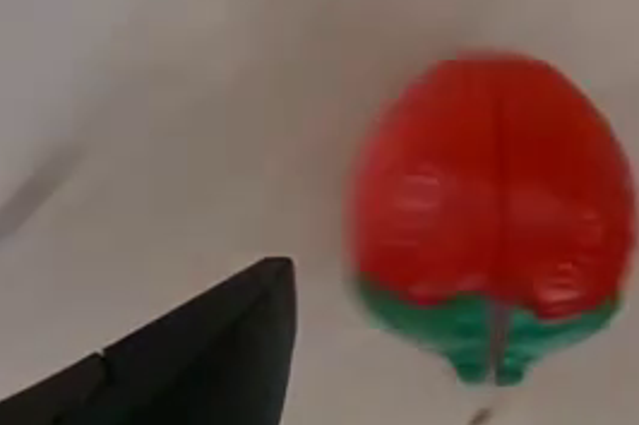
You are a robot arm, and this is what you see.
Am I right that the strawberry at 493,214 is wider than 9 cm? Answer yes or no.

no

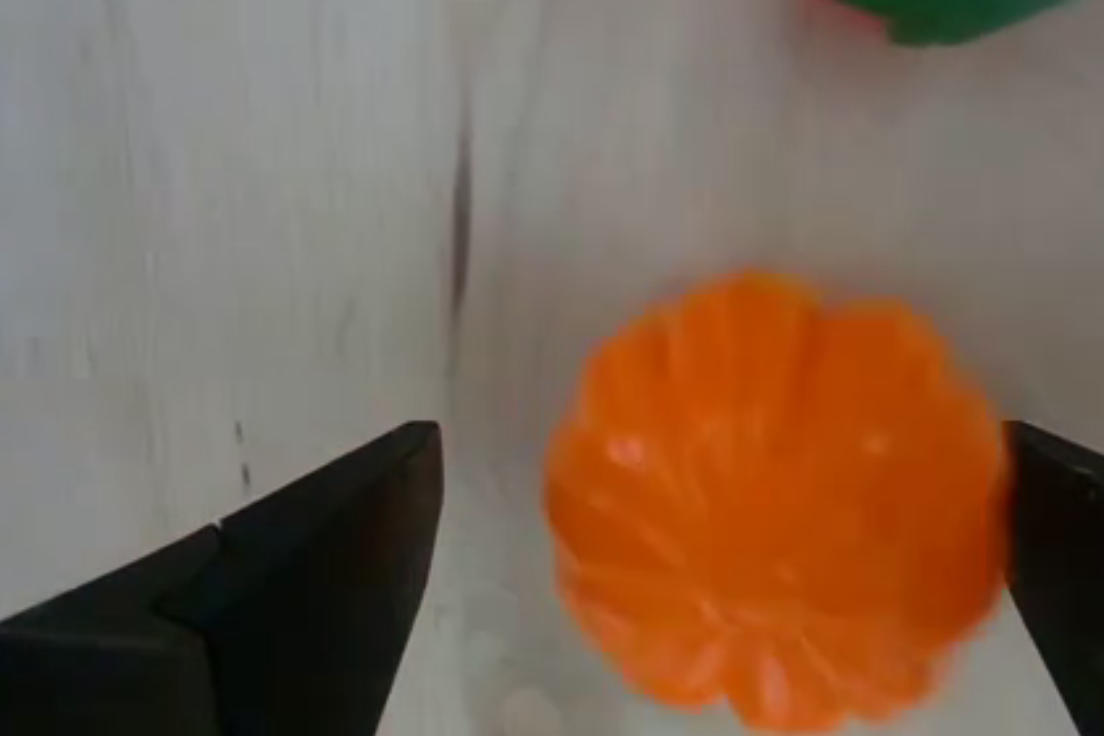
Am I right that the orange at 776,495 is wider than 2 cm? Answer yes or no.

yes

